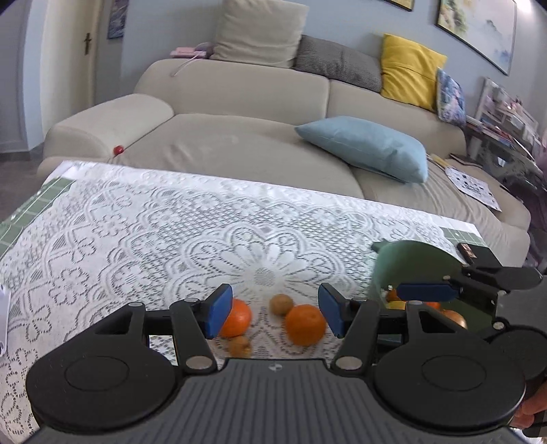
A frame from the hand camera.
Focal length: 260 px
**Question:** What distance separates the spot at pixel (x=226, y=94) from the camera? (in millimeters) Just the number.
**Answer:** 1086

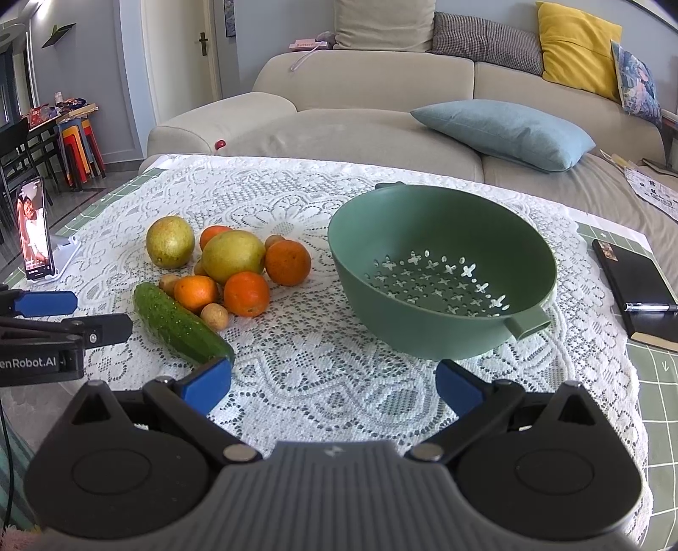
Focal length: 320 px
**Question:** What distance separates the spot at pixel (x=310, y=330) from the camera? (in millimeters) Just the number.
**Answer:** 282

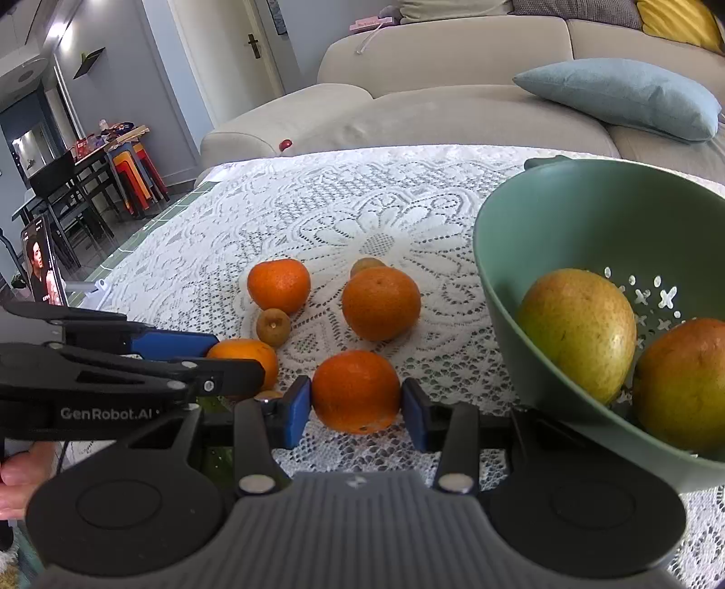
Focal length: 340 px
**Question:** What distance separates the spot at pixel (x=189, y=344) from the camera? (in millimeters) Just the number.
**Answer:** 190

